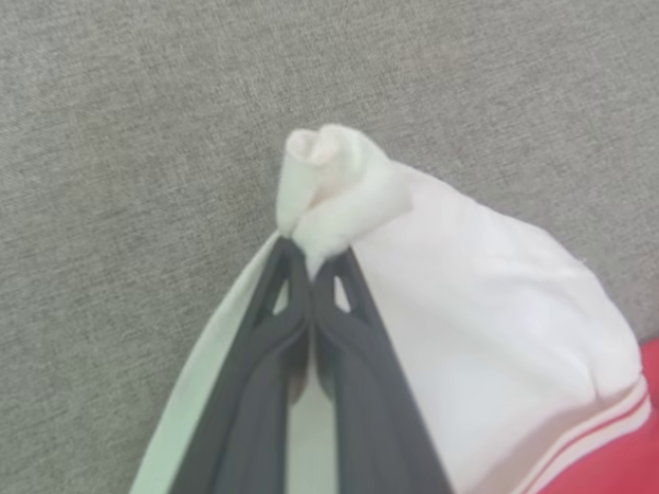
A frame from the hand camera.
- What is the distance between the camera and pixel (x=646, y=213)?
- About 19.0 cm
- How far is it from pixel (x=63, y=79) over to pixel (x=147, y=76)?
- About 2.4 cm
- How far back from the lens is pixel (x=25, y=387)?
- About 14.1 cm
